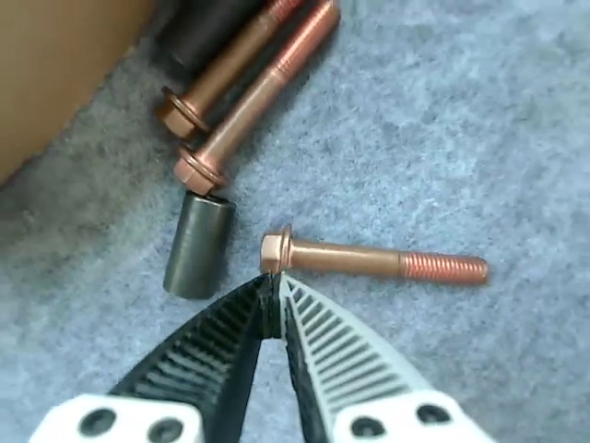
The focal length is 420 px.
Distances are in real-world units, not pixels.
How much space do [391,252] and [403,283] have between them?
0.014 meters

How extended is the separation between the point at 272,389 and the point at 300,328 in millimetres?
57

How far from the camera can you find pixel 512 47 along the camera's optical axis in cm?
12.9

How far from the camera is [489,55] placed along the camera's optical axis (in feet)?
0.425

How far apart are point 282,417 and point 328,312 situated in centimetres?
6.3

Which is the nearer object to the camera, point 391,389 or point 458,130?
point 391,389

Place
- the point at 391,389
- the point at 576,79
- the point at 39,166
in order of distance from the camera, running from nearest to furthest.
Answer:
the point at 391,389 → the point at 576,79 → the point at 39,166

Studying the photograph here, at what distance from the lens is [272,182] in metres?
0.141

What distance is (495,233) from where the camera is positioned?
0.444 ft

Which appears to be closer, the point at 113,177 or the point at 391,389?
the point at 391,389

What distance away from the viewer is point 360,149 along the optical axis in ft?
0.448

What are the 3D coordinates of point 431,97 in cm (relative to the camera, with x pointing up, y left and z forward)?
(3.9, -4.4, 13.2)

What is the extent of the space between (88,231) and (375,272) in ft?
0.335

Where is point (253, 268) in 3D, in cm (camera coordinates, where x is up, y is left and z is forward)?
(-1.6, 1.4, 14.5)

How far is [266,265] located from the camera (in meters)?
0.132

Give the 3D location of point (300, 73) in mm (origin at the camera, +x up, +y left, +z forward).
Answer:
(48, -2, 136)

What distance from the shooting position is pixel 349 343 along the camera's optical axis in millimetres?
95

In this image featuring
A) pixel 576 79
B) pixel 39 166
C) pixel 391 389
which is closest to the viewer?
pixel 391 389

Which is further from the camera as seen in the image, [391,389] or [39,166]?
[39,166]

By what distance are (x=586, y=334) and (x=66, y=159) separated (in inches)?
7.31

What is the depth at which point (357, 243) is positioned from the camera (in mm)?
140

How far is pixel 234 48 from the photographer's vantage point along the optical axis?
0.128m

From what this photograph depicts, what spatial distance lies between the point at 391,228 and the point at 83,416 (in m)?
0.101
